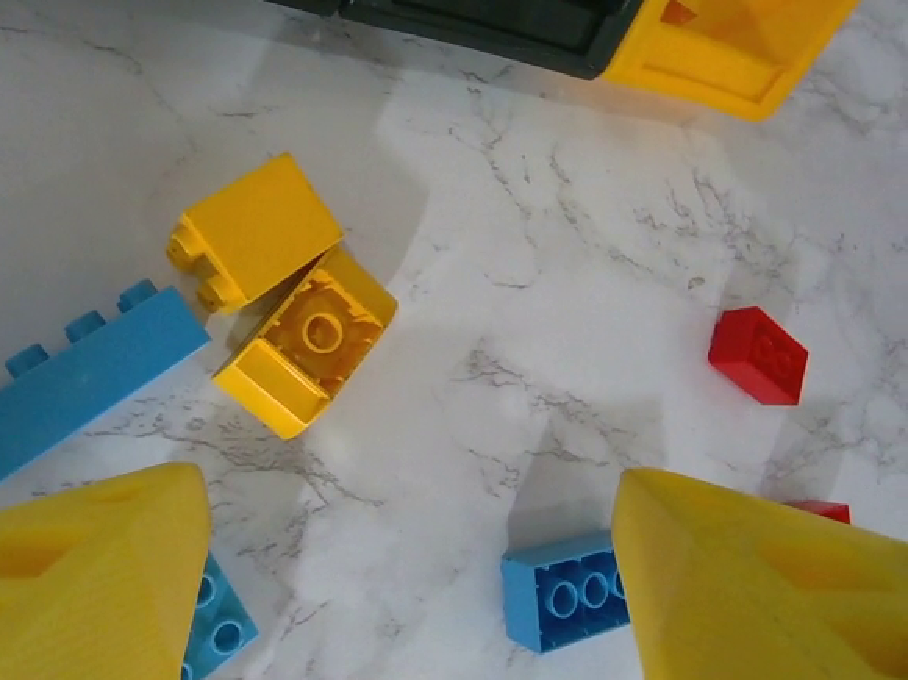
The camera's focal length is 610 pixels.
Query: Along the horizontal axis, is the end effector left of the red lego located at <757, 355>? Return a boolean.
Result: True
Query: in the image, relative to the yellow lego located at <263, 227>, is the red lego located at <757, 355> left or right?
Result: Right
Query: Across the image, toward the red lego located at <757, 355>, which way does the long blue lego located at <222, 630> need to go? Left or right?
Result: Right
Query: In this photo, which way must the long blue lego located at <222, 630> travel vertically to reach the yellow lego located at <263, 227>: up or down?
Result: Up
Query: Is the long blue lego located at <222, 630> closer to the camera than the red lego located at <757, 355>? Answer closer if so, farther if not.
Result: Closer
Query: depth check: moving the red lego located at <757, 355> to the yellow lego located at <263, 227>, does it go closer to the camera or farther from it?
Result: Closer
